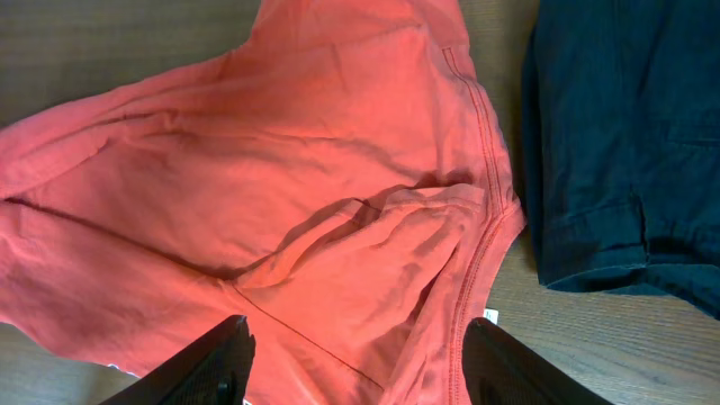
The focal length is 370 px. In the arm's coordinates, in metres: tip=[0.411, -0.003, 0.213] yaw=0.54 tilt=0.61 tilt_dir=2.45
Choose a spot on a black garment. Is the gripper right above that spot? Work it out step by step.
Black garment: at (621, 71)
Going straight down, the gripper lands at: (415, 281)
Gap right in the image ≈ 0.137 m
Gap up in the image ≈ 0.138 m
Image right, in the arm's axes = (cos(yaw), sin(yaw)) = (cos(0.54), sin(0.54)) = (0.858, 0.514)
Image up, in the arm's axes = (-sin(yaw), cos(yaw)) = (-0.514, 0.858)
Move = gap right × image right + gap up × image up = 0.137 × (0.858, 0.514) + 0.138 × (-0.514, 0.858) = (0.047, 0.189) m
Goal = tip + move = (0.411, -0.003) + (0.047, 0.189) = (0.458, 0.186) m
Distance to move = √(0.047² + 0.189²) = 0.195 m
Lined up (within 0.02 m)? 0.195 ≥ 0.02, so no
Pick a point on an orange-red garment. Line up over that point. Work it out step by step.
Orange-red garment: at (273, 186)
Going straight down, the gripper lands at: (415, 281)
Gap right in the image ≈ -0.129 m
Gap up in the image ≈ 0.083 m
Image right, in the arm's axes = (cos(yaw), sin(yaw)) = (cos(0.54), sin(0.54)) = (0.858, 0.514)
Image up, in the arm's axes = (-sin(yaw), cos(yaw)) = (-0.514, 0.858)
Move = gap right × image right + gap up × image up = -0.129 × (0.858, 0.514) + 0.083 × (-0.514, 0.858) = (-0.153, 0.005) m
Goal = tip + move = (0.411, -0.003) + (-0.153, 0.005) = (0.258, 0.002) m
Distance to move = √((-0.153)² + 0.005²) = 0.153 m
Lined up before moving (within 0.02 m)? 0.153 ≥ 0.02, so no
